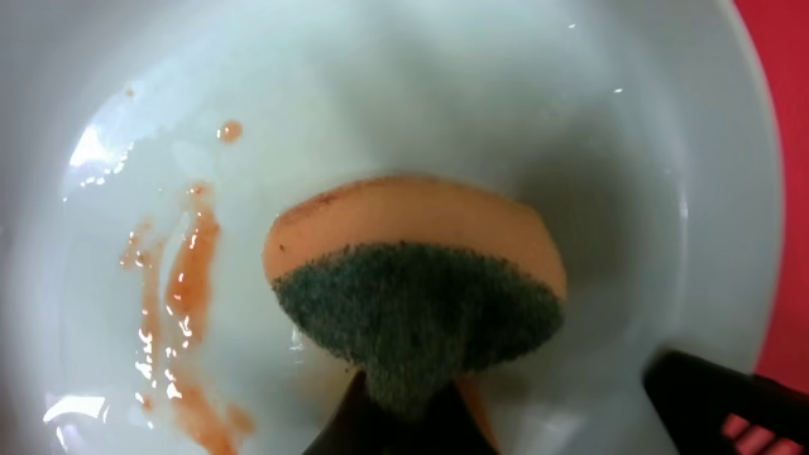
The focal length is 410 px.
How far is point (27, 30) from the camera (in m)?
0.069
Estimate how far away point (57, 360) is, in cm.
8.1
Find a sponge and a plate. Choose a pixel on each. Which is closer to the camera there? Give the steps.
Sponge: pixel (413, 271), depth: about 7.0 cm
Plate: pixel (583, 105), depth: about 9.6 cm
Comparison: 7.0 < 9.6
Answer: sponge
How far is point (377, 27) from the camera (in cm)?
7.9
